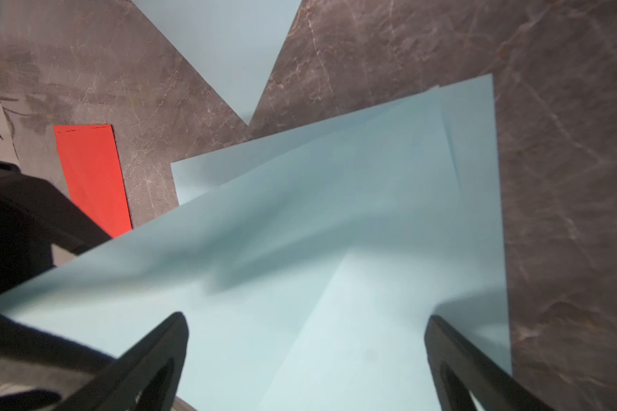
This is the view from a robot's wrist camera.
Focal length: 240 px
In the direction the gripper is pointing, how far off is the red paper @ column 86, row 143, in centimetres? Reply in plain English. Counting only the direction the gripper points, the red paper @ column 86, row 143 is ahead of the jaw tips by 20.0 centimetres.
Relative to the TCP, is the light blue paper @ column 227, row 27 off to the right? No
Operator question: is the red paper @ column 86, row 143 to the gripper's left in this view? Yes
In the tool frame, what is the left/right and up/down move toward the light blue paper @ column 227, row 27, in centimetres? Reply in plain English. The sideways and vertical offset from the gripper's axis to the light blue paper @ column 227, row 27 is 4.1 centimetres left and 10.5 centimetres up.
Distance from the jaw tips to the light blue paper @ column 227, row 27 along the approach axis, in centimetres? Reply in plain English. Depth-wise, along the approach, the light blue paper @ column 227, row 27 lies in front of the fingers by 8.4 centimetres.
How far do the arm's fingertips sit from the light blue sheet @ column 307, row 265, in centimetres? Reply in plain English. Distance from the claw tips to the light blue sheet @ column 307, row 265 is estimated at 3.3 centimetres.
